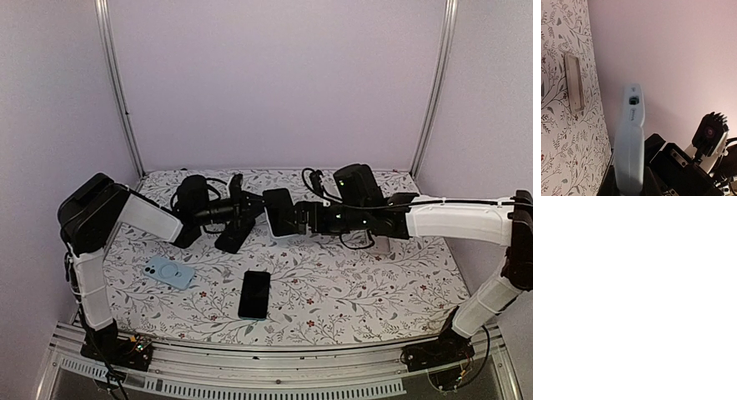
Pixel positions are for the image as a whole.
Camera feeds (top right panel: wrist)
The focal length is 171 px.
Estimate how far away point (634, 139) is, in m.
0.070
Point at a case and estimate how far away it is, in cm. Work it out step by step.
Location: (630, 145)
Endpoints: (614, 146), (644, 147)
Size in the image = √((644 - 614)² + (147 - 146)²) = 30 px
Real size ≈ 1.3 cm
Distance from the camera = focal length · real size / size in the image = 171 · 1.3 / 30 = 7.4 cm
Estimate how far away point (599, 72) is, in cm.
71.5
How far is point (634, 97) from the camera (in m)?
0.098
